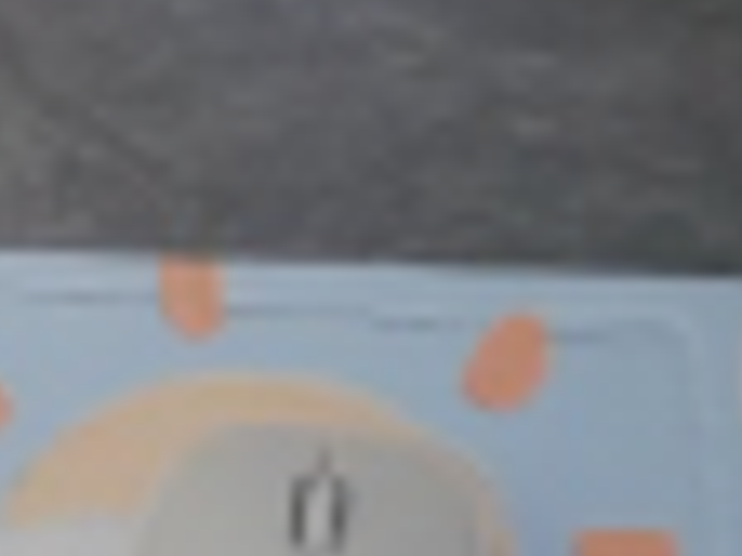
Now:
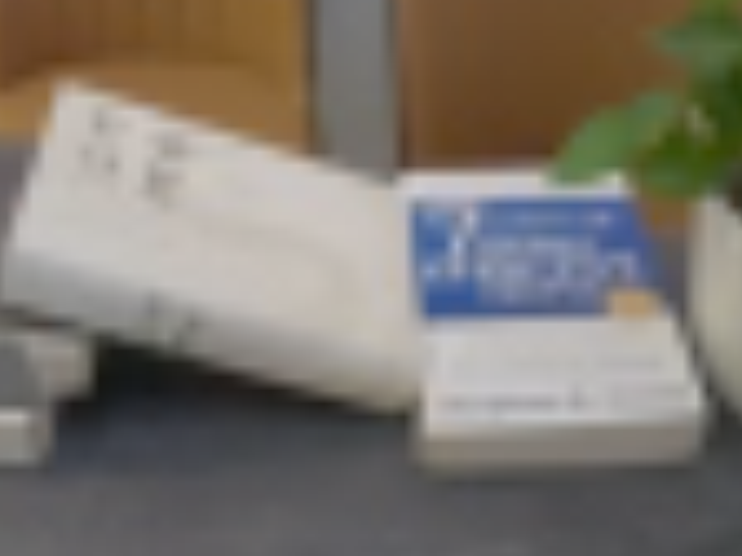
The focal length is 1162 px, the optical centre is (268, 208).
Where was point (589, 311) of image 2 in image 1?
out of view
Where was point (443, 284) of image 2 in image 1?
out of view
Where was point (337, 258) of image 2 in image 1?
out of view
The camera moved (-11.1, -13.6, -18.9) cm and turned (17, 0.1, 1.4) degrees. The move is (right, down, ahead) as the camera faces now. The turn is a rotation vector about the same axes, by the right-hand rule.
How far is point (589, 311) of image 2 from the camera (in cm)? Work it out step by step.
In image 1: out of view, so can't triangulate
Estimated depth ~ 58.9 cm
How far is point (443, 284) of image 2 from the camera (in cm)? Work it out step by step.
In image 1: out of view, so can't triangulate
Estimated depth ~ 61.2 cm
